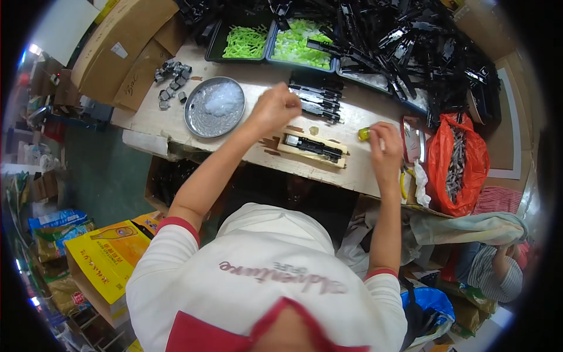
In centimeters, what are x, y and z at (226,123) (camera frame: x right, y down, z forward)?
(-11.0, -10.3, 38.1)

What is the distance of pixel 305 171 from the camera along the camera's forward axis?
37.1cm

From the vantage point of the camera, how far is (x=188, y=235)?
0.228m

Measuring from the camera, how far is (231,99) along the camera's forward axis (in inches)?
14.54

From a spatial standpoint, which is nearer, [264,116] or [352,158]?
[264,116]

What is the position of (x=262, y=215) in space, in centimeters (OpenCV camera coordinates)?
(-3.1, 10.2, 39.9)

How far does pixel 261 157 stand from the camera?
0.375 meters

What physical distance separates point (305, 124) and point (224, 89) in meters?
0.200

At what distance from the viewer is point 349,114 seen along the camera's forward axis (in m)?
0.371

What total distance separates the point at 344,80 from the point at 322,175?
0.231 m

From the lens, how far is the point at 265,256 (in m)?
0.227

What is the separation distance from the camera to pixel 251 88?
377 mm

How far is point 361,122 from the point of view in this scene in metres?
0.368

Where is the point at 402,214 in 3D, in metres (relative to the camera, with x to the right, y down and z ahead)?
(0.566, 0.196, 0.642)

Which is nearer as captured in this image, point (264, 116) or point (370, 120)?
point (264, 116)

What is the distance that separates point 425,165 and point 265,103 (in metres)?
0.423

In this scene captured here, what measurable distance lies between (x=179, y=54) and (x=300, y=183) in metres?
0.568

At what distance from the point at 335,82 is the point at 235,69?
242 millimetres

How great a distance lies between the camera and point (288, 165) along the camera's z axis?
371 mm

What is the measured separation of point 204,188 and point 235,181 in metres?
0.279
